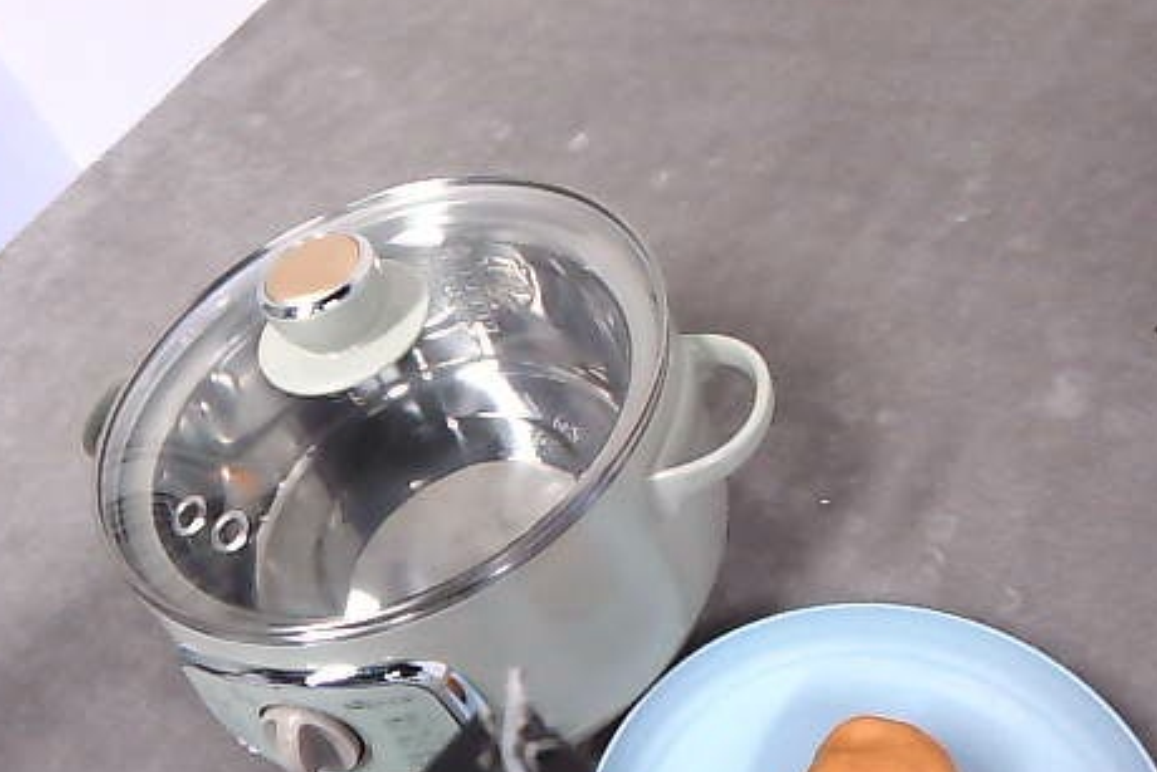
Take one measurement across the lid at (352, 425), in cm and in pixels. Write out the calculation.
True span: about 23.4 cm
Edge pixels: (121, 553), (650, 263)
Span in the image = sqrt((650 - 121)^2 + (553 - 263)^2) = 603 px
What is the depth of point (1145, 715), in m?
0.41
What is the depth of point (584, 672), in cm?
42.5
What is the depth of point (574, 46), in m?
0.83
